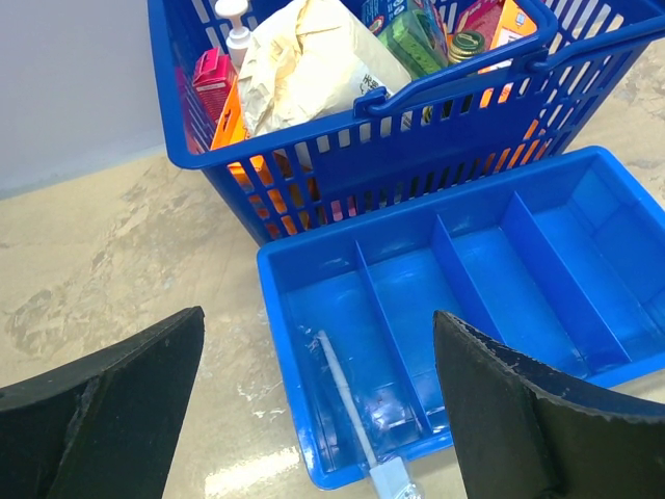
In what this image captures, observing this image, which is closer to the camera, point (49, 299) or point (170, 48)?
point (170, 48)

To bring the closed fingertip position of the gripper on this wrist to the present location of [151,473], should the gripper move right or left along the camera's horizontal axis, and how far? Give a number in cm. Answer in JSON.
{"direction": "left", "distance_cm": 4.1}

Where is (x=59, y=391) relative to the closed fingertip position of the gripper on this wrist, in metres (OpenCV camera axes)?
(-0.044, 0.001, -0.073)

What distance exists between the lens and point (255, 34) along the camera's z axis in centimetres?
31.5

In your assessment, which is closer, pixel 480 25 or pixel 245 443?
pixel 245 443

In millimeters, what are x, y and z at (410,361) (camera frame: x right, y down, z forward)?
(67, 101, 377)

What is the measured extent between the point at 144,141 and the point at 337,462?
47.4 centimetres

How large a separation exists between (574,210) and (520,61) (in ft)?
0.752

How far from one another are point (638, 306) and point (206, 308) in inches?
16.99

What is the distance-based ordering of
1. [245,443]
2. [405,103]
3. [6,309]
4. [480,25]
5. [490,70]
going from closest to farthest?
1. [405,103]
2. [490,70]
3. [245,443]
4. [480,25]
5. [6,309]

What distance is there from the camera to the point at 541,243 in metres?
0.375

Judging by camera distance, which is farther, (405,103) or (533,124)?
(533,124)

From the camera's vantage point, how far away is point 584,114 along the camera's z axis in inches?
14.43

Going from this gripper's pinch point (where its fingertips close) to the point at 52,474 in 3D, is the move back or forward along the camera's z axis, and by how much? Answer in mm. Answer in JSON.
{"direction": "back", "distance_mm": 79}

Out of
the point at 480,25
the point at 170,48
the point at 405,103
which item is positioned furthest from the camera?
the point at 480,25

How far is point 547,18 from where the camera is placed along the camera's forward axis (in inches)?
10.46

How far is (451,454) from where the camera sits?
34.0 centimetres

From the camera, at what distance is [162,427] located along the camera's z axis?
0.112 m

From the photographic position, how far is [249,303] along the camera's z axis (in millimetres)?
427

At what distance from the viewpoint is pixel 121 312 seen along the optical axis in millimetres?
433

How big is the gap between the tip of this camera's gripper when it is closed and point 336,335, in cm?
25.4

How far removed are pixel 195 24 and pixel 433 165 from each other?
0.297 metres

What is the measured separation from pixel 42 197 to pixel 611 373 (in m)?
0.653

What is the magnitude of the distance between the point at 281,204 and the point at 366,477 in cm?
21.7

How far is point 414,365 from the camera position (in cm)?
37.5

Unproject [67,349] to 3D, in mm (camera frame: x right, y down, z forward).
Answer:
(-282, 100, 415)

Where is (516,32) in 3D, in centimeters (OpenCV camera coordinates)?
(17.3, -21.4, 38.9)
